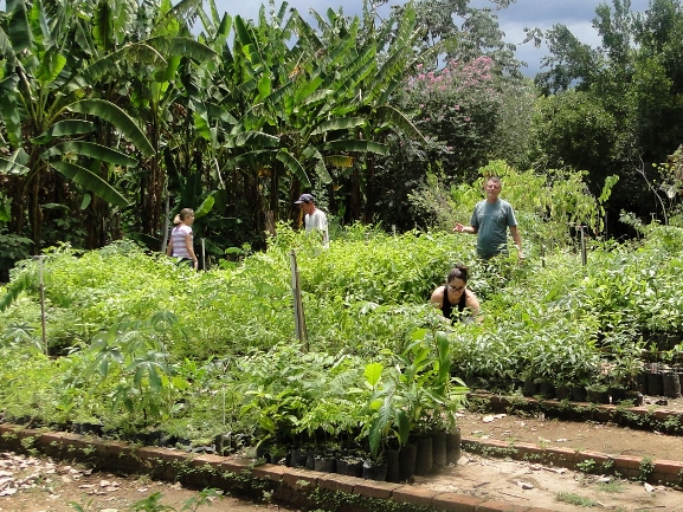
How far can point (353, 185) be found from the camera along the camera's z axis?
22.1 meters

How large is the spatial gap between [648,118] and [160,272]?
19310mm

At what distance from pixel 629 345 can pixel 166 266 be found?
5.89 metres

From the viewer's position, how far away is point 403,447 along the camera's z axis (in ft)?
16.5

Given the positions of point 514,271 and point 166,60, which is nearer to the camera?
point 514,271

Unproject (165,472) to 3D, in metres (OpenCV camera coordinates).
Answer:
(-1.15, 1.41, 5.44)

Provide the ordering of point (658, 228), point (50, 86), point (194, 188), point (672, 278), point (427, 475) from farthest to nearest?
1. point (194, 188)
2. point (50, 86)
3. point (658, 228)
4. point (672, 278)
5. point (427, 475)

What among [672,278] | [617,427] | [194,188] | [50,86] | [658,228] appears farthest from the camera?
[194,188]

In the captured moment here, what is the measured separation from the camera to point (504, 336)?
22.8 feet

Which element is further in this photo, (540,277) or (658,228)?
(658,228)

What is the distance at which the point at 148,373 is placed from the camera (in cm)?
522

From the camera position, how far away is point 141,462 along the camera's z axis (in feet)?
18.1

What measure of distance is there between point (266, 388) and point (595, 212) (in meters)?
11.4

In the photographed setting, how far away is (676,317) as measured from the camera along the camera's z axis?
7749 millimetres

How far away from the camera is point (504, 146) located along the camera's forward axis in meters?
22.6

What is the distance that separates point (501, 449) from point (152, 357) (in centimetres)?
236

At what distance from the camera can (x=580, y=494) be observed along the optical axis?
4779 mm

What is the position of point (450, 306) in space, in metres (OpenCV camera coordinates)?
(1.04, 0.49, 7.95)

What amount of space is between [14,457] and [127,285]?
3493 millimetres

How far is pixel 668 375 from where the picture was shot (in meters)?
6.60

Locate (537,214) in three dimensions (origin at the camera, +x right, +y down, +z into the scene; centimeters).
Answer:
(350, -74, 1484)

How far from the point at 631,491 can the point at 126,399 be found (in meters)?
3.21
